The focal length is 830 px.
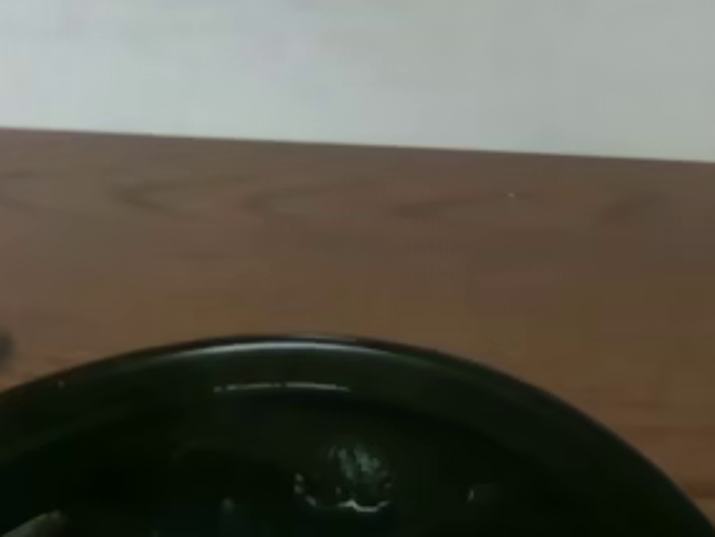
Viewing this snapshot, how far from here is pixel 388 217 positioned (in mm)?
531

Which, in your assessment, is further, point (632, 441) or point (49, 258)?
point (49, 258)

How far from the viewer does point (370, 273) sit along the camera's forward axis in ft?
1.553

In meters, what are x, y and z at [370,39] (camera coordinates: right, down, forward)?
(0.011, -0.163, 0.591)

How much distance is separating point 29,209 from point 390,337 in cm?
28.7

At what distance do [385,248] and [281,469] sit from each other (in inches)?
7.56

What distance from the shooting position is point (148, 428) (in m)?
0.363

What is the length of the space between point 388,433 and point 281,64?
354mm

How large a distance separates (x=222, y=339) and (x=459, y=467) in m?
0.129

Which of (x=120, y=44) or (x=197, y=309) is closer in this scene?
(x=197, y=309)

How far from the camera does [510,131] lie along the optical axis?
599 millimetres

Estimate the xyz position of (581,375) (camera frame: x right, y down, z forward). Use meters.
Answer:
(0.106, 0.051, 0.381)

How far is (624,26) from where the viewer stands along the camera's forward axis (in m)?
0.543

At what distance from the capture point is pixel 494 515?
30.4cm

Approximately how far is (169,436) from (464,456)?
124 millimetres

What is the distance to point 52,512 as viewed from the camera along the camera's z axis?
0.331 meters

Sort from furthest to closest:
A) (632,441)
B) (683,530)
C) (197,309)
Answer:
(197,309) → (632,441) → (683,530)

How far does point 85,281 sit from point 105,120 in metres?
0.232

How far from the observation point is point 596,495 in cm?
29.8

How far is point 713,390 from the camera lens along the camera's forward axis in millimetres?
361

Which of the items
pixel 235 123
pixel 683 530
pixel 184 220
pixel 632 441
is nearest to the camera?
pixel 683 530

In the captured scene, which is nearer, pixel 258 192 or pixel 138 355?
pixel 138 355

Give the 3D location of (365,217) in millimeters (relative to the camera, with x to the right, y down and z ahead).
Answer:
(7, -33, 533)
